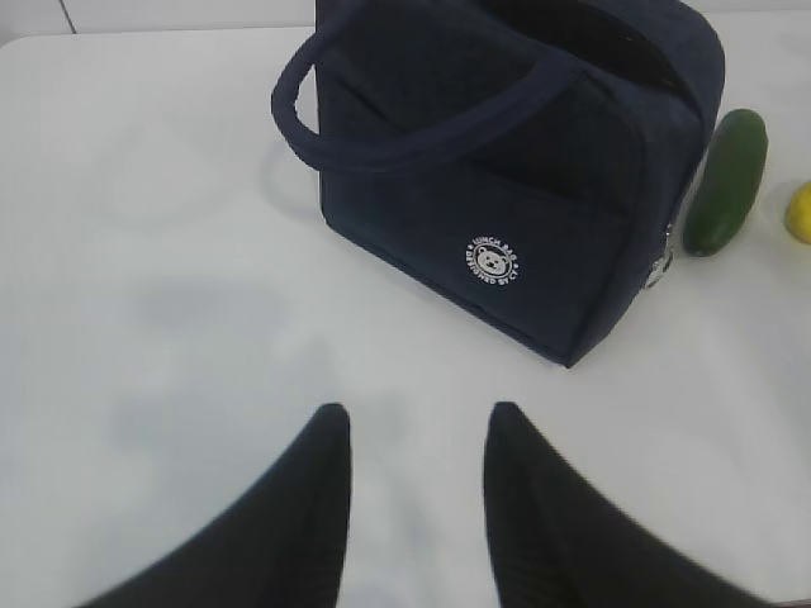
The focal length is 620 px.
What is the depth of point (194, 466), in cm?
35.3
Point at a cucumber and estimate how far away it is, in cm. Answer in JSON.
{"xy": [725, 177], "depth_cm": 43.7}
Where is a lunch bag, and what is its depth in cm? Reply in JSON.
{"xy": [520, 166], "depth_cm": 30.7}
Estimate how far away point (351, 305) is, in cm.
42.0
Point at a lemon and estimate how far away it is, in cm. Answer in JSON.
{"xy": [798, 210], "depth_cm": 44.5}
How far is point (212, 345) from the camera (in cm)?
40.2
